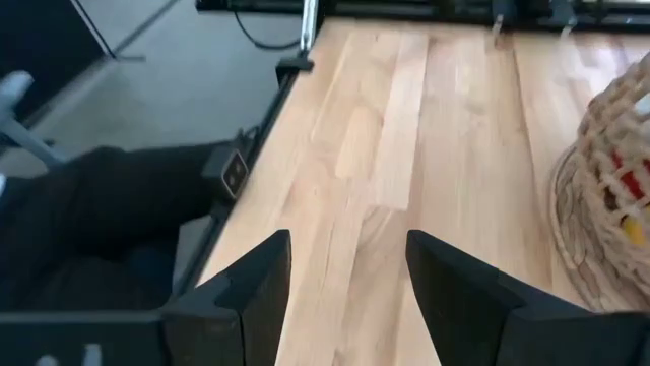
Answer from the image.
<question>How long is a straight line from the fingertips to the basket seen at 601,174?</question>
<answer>About 262 mm</answer>
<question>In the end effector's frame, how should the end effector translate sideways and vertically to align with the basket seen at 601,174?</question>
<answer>211 mm right and 28 mm down</answer>
